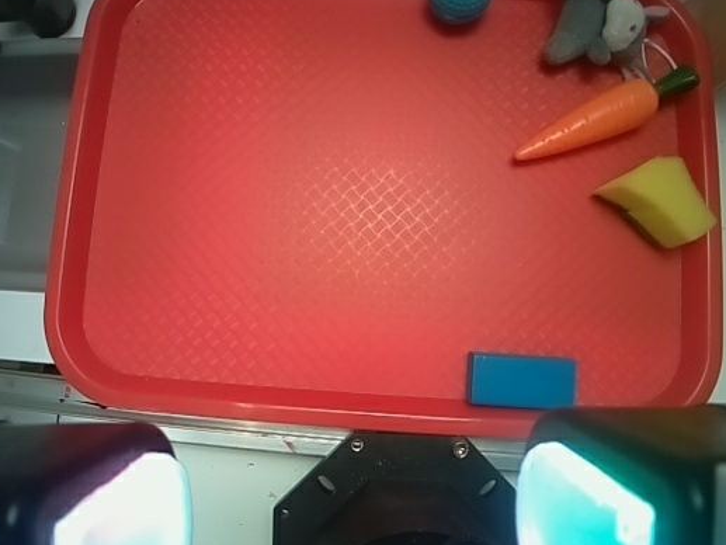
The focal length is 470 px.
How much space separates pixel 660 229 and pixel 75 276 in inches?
13.73

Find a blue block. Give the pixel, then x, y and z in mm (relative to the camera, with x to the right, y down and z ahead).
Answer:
[523,379], at (90, 60, 262)

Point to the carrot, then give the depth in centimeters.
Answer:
(596, 118), 27.7 centimeters

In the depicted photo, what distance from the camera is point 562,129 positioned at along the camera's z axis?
0.915 feet

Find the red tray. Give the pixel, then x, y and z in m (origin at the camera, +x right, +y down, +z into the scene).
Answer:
(69, 224), at (-0.177, -0.030, 0.266)

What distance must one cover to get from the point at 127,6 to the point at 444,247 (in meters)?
0.265

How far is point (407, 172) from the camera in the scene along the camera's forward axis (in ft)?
0.939

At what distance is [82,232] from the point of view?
10.75 inches

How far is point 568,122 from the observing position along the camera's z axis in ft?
0.915

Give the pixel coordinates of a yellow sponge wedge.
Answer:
(662,202)

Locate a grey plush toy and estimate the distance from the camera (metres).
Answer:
(598, 24), 0.276 metres

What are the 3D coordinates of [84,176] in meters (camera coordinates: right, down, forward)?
(-0.172, -0.060, 0.275)

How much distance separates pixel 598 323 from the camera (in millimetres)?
277

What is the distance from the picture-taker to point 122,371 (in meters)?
0.268

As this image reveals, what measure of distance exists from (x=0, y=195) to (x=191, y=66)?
15.4cm

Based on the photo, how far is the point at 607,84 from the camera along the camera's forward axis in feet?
0.972

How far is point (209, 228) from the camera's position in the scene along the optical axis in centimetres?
28.0

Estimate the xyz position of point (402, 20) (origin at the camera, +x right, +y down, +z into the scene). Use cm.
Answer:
(2.6, -16.2, 29.8)

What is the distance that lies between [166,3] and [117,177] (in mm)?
124
